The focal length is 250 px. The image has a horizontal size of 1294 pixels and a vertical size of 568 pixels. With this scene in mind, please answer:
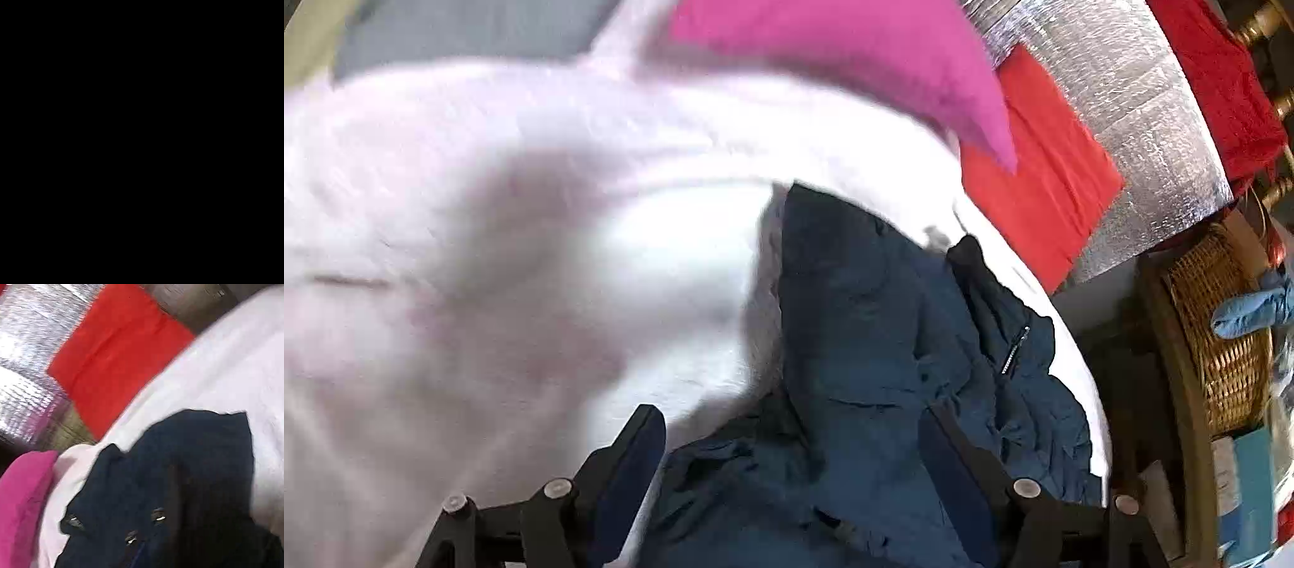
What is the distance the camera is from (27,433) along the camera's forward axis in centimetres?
98.5

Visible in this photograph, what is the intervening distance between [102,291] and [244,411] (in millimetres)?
664

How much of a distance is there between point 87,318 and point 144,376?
1.024ft

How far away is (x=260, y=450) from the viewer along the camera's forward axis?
0.711ft

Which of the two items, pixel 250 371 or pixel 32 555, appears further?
pixel 32 555

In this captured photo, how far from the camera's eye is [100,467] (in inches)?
14.07

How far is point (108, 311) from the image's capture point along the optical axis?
2.305ft

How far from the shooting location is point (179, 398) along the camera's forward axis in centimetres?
41.6

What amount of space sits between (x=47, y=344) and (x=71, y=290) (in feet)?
0.665

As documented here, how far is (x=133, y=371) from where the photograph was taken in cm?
64.8

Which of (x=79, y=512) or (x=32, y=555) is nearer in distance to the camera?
(x=79, y=512)

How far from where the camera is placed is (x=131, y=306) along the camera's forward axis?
66.8 centimetres

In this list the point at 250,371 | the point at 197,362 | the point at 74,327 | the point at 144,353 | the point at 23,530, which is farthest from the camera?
the point at 74,327

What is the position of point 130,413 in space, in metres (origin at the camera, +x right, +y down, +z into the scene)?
(-0.027, -0.027, 0.565)

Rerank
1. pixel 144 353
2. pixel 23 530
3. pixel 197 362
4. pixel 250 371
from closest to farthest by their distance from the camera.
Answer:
pixel 250 371 → pixel 197 362 → pixel 23 530 → pixel 144 353

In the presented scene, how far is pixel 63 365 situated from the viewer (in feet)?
2.633

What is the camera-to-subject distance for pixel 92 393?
28.46 inches

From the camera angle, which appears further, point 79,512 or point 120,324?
point 120,324

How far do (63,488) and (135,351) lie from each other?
385mm

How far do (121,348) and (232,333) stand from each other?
0.342m

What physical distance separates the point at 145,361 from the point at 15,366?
21.19 inches

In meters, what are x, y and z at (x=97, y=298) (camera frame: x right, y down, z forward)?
(-0.163, -0.404, 0.722)

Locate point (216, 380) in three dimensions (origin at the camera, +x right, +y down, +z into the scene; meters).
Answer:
(0.105, -0.069, 0.354)
